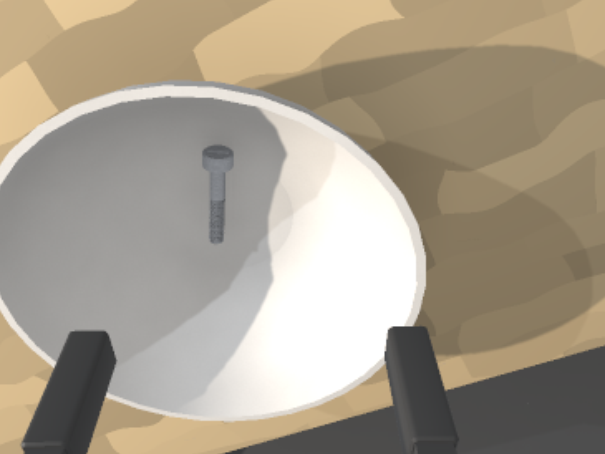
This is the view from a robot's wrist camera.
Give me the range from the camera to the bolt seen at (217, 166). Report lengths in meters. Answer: ~0.184 m
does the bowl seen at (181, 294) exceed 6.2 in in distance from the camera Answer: Yes
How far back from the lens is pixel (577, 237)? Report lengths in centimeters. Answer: ~22.5 cm
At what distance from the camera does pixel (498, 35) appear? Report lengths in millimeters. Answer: ~173 mm
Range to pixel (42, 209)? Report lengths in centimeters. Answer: ~18.3 cm
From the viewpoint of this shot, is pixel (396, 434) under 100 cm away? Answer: Yes
